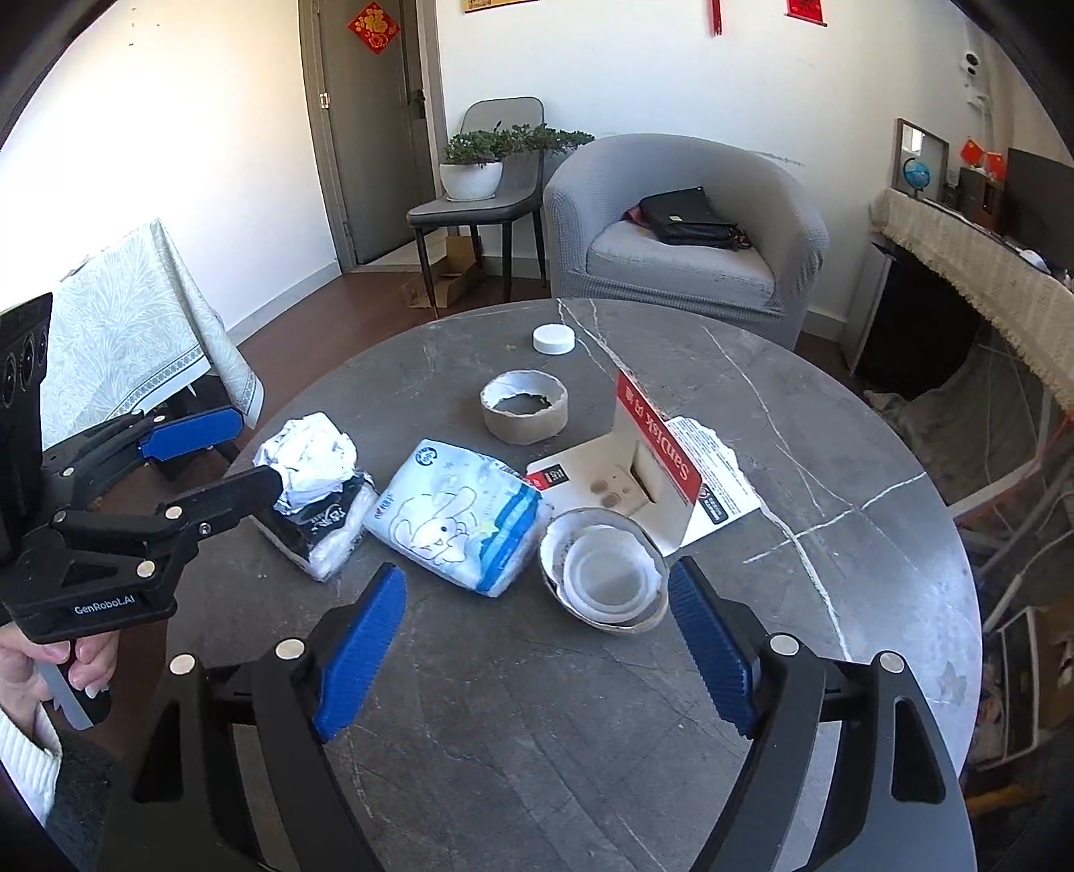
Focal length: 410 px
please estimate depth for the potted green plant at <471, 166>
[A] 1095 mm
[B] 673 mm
A

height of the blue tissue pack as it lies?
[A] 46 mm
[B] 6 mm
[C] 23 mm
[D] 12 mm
C

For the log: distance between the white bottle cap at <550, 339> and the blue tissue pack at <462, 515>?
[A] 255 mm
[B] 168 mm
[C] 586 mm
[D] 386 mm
B

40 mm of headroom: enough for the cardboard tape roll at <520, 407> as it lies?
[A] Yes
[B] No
A

